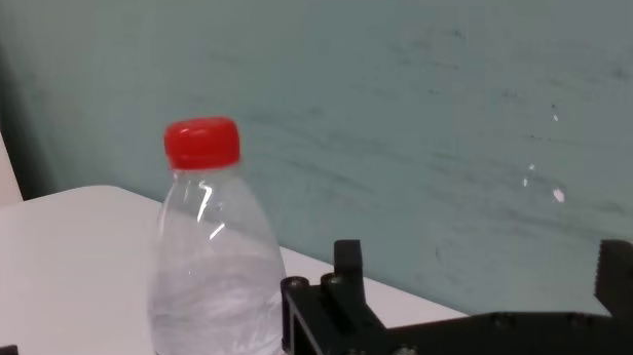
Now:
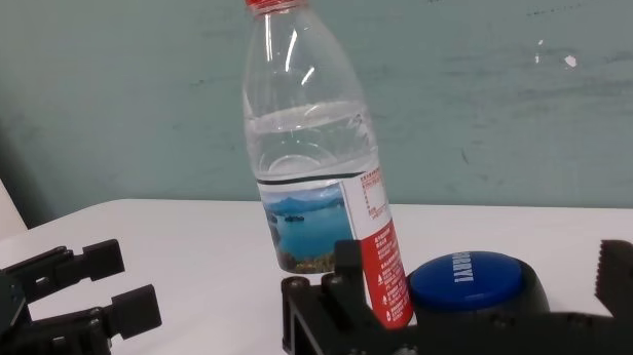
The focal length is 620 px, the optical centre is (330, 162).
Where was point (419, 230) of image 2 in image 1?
hidden
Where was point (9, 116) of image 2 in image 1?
[22, 73]
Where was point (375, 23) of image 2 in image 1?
[373, 95]
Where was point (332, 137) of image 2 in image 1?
[233, 329]
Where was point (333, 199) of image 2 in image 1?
out of view
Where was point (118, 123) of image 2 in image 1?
[118, 112]
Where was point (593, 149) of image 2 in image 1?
[565, 289]
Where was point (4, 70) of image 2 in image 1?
[22, 28]
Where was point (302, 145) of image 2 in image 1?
[197, 335]
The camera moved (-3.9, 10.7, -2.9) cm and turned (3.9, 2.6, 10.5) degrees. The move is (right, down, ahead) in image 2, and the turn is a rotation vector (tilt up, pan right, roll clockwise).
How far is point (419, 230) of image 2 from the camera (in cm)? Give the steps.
Same point in image 1: hidden, so can't triangulate
Depth by eye ≈ 55.4 cm
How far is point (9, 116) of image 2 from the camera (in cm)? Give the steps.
Same point in image 1: (22, 73)
Lens distortion: small
Corrected for the turn = (22, 73) rotated by (-3.9, -2.6, -10.5) degrees = (-20, 175)
Shift in y = 175 - 116 = 59 px
Pixels from centre = 175 - 162 = 13 px
Depth = (focal length · move down - pixels from centre · move ahead) / shift = (620 · 10.7 - 13 · (-2.9)) / 59 = (6634 - (-37.7)) / 59 = 6671.7 / 59 = 113.1 cm
